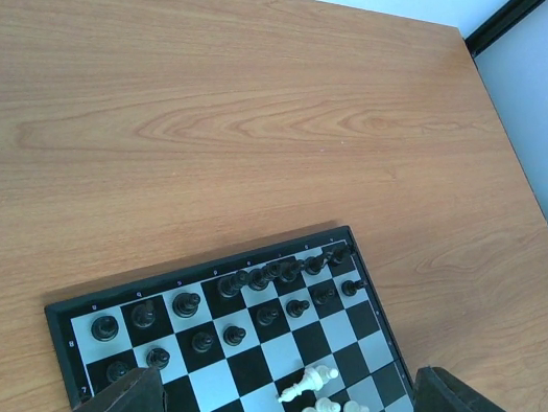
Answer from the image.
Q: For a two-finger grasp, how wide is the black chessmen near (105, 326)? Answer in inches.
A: 0.7 inches
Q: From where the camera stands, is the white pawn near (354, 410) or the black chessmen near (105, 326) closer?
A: the black chessmen
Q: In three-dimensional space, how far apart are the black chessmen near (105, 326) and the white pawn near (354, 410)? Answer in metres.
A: 0.216 metres
